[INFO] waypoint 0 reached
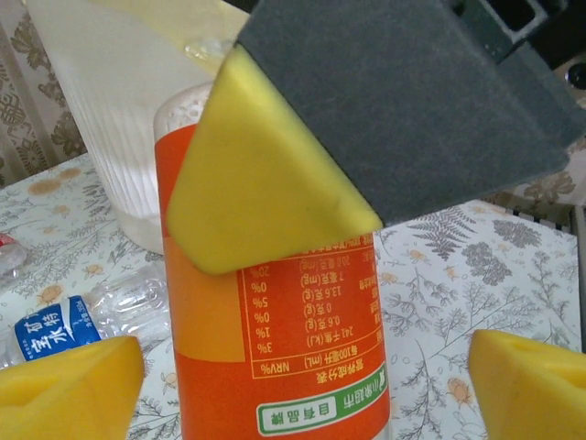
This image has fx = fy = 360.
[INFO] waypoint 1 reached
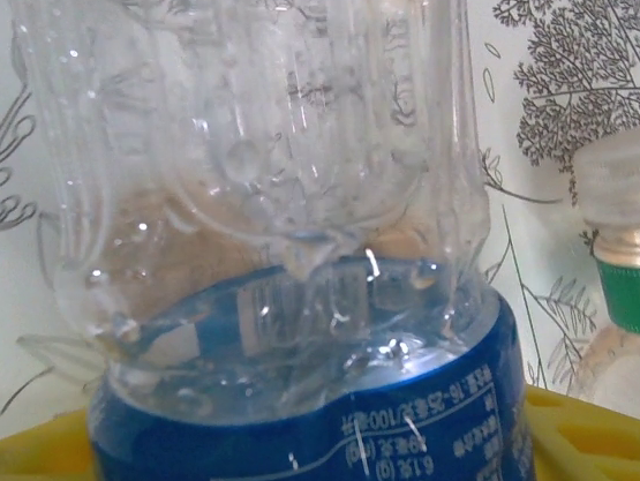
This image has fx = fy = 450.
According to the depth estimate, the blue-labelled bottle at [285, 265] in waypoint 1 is 10.1 centimeters from the camera.
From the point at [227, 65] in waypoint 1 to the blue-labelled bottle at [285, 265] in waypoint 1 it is 4.6 centimeters.
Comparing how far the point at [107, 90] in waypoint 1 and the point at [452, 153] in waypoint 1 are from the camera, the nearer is the point at [107, 90] in waypoint 1.
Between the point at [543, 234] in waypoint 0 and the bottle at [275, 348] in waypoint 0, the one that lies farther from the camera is the point at [543, 234] in waypoint 0.
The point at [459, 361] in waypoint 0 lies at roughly 32.9 centimeters from the camera.
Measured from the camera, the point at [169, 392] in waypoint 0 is 29.1 centimeters away.
